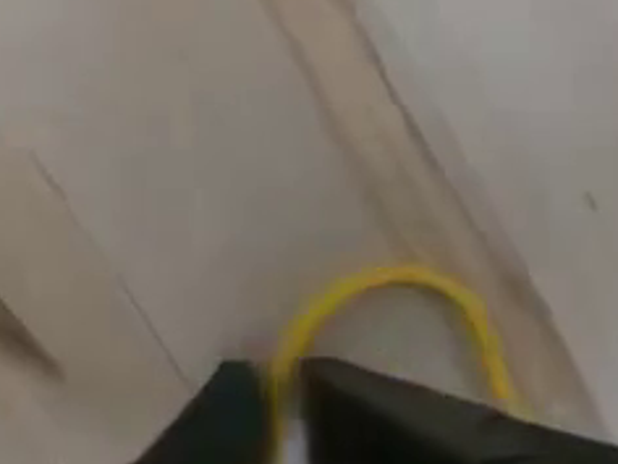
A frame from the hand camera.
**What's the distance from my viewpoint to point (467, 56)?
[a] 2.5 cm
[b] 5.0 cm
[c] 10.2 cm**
c

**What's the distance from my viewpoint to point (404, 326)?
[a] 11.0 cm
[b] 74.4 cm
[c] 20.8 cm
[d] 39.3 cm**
a

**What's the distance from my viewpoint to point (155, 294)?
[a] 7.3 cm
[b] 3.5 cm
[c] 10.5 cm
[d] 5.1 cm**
c

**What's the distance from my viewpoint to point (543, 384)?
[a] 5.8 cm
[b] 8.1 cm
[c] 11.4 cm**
c

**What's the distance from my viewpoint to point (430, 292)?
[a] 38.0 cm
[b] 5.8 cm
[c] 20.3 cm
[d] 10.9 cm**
d

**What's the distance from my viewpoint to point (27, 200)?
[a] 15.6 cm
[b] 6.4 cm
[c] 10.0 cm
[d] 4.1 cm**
c

